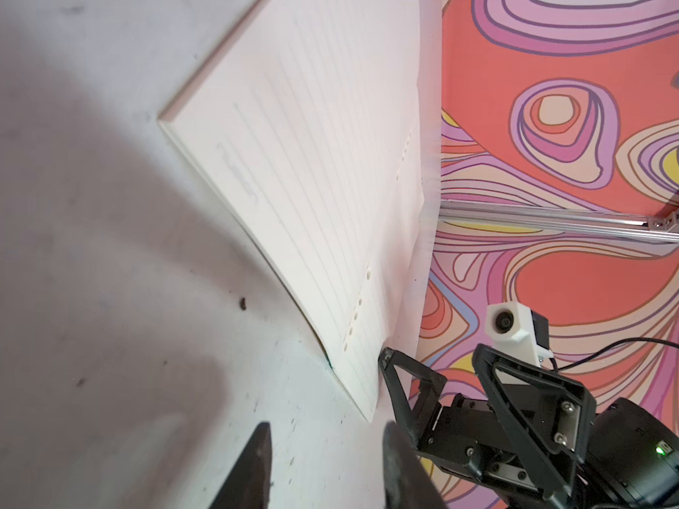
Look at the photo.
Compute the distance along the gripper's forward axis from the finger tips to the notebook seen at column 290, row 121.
~5.0 cm.
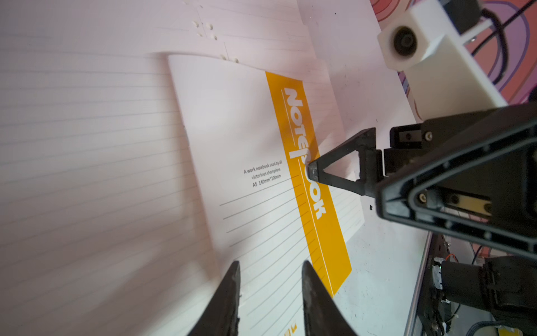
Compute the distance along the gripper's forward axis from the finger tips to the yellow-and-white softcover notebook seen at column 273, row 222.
~5.9 cm.
